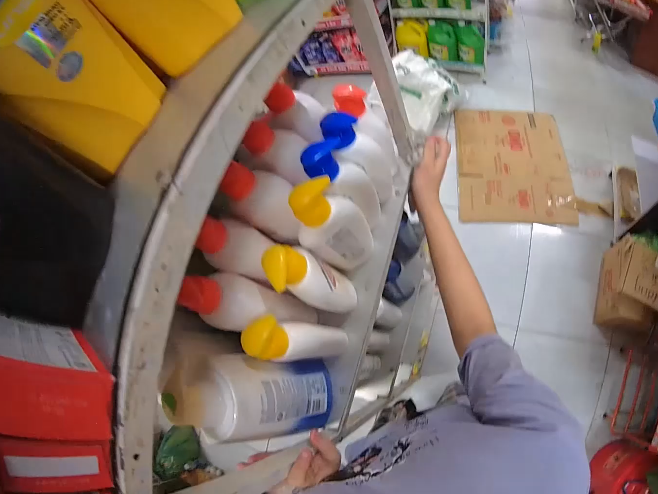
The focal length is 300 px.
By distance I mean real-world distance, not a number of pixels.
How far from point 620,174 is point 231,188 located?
63.61 inches

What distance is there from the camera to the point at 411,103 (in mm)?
1368

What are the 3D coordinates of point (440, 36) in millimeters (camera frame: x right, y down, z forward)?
(611, -1298, 1380)

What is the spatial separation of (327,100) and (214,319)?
2345 mm

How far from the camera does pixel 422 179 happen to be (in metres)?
0.394

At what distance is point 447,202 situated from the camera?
4.328 feet

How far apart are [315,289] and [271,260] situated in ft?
0.181

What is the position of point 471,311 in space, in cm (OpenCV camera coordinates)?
(17.6, 8.0, 33.4)

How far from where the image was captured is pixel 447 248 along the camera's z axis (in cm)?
38.0

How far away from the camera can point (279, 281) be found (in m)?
0.237

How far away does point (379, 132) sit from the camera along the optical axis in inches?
12.50

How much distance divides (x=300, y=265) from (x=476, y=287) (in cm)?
23.6

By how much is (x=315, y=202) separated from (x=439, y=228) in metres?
0.207

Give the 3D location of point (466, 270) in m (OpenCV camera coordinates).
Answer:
(0.181, 0.030, 0.362)

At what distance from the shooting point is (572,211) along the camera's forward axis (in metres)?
1.052

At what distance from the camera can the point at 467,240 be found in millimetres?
1235

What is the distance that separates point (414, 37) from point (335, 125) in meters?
1.734

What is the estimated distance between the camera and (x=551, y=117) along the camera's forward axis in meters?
1.205
